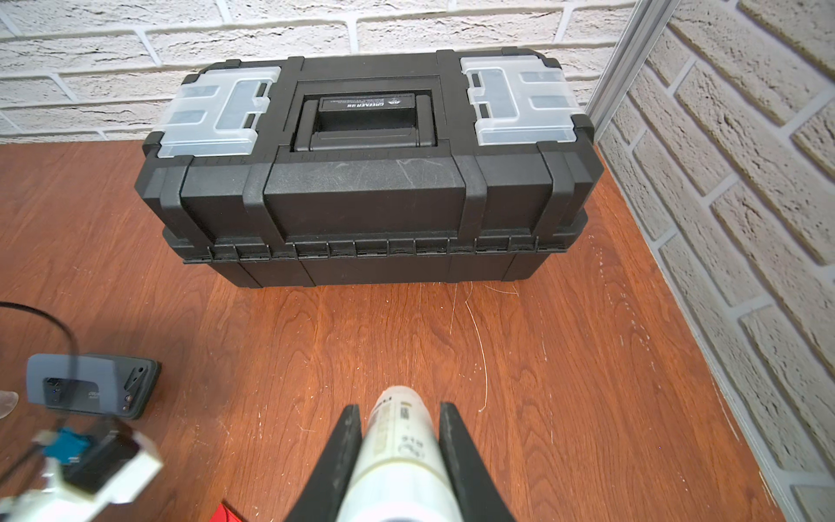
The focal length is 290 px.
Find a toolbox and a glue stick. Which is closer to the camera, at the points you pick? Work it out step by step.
Toolbox: pixel (387, 167), depth ≈ 23.6 cm
Glue stick: pixel (398, 486), depth ≈ 5.3 cm
Comparison: 5.3 < 23.6
Answer: glue stick
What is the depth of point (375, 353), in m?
0.34
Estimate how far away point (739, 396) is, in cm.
33.6
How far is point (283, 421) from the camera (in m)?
0.30
